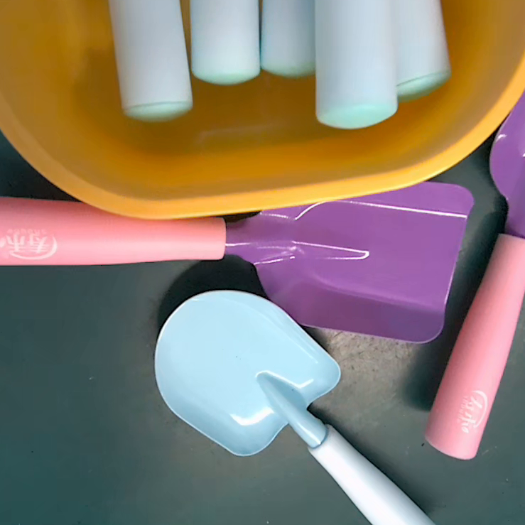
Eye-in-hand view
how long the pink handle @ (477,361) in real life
around 0.105m

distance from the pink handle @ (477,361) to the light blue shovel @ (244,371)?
~0.113m

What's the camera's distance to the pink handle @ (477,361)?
0.231m.

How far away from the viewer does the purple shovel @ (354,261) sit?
Approximately 0.218m.

